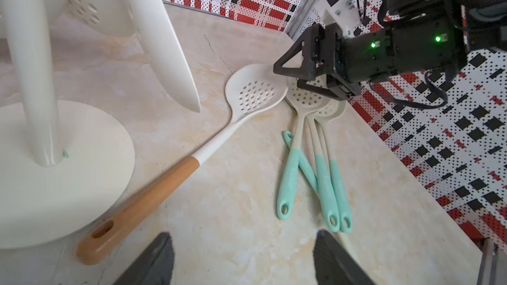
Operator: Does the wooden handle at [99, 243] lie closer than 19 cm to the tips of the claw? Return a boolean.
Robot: true
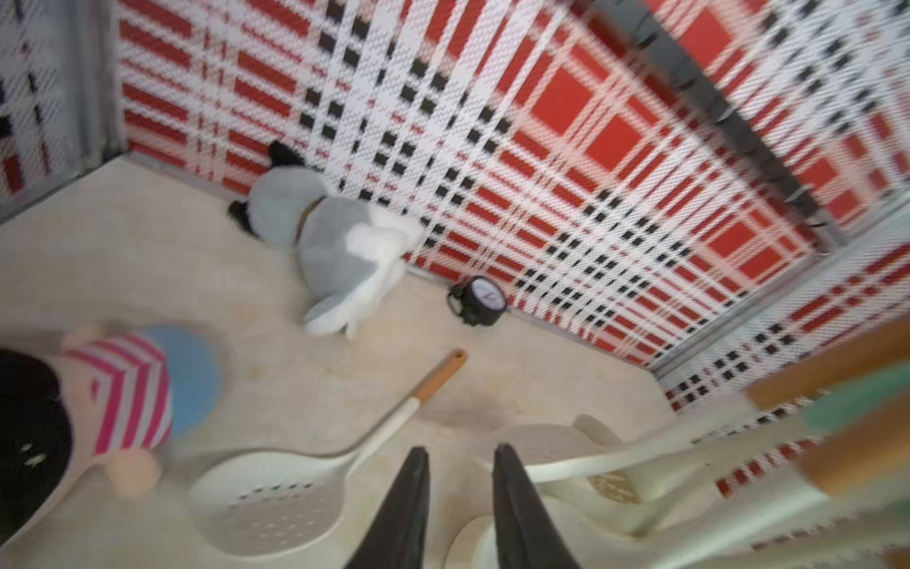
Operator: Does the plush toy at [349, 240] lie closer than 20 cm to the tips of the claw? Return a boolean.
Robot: false
